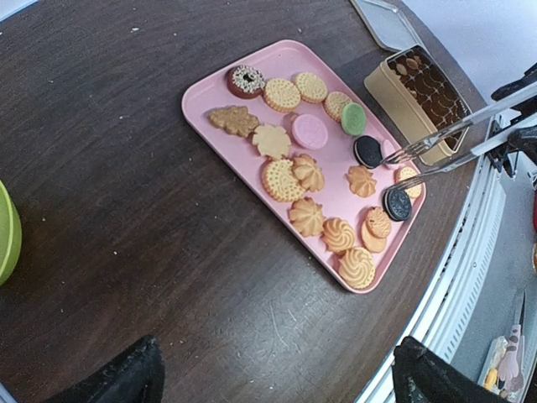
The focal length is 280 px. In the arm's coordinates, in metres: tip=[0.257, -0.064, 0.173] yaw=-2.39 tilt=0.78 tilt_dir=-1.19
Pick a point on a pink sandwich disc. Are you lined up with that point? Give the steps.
Pink sandwich disc: pixel (310, 133)
Where the gripper would land if it went straight down: (215, 316)
Error right in the picture ~ 0.091 m
Error up in the picture ~ 0.197 m
Picture right, in the arm's axes = (cos(yaw), sin(yaw)) = (cos(-2.39), sin(-2.39)) = (-0.731, -0.683)
Picture up, in the arm's axes = (-sin(yaw), cos(yaw)) = (0.683, -0.731)
Move = error right * picture right + error up * picture up = 0.091 * (-0.731, -0.683) + 0.197 * (0.683, -0.731) = (0.068, -0.206) m
New position = tip + move = (0.257, -0.064) + (0.068, -0.206) = (0.325, -0.270) m
Length of the move = sqrt(0.068**2 + (-0.206)**2) = 0.217 m
Lined up (within 0.02 m)? 0.217 >= 0.02, so no
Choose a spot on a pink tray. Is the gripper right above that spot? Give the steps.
Pink tray: pixel (286, 58)
Where the gripper would land if it went straight down: (215, 316)
Error right in the picture ~ 0.069 m
Error up in the picture ~ 0.331 m
Picture right, in the arm's axes = (cos(yaw), sin(yaw)) = (cos(-2.39), sin(-2.39)) = (-0.731, -0.683)
Picture up, in the arm's axes = (-sin(yaw), cos(yaw)) = (0.683, -0.731)
Move = error right * picture right + error up * picture up = 0.069 * (-0.731, -0.683) + 0.331 * (0.683, -0.731) = (0.176, -0.289) m
New position = tip + move = (0.257, -0.064) + (0.176, -0.289) = (0.433, -0.353) m
Length of the move = sqrt(0.176**2 + (-0.289)**2) = 0.338 m
Lined up (within 0.02 m)? 0.338 >= 0.02, so no
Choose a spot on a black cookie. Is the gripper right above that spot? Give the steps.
Black cookie: pixel (367, 154)
Where the gripper would land if it went straight down: (215, 316)
Error right in the picture ~ 0.181 m
Error up in the picture ~ 0.195 m
Picture right, in the arm's axes = (cos(yaw), sin(yaw)) = (cos(-2.39), sin(-2.39)) = (-0.731, -0.683)
Picture up, in the arm's axes = (-sin(yaw), cos(yaw)) = (0.683, -0.731)
Move = error right * picture right + error up * picture up = 0.181 * (-0.731, -0.683) + 0.195 * (0.683, -0.731) = (0.001, -0.266) m
New position = tip + move = (0.257, -0.064) + (0.001, -0.266) = (0.258, -0.330) m
Length of the move = sqrt(0.001**2 + (-0.266)**2) = 0.266 m
Lined up (within 0.02 m)? 0.266 >= 0.02, so no
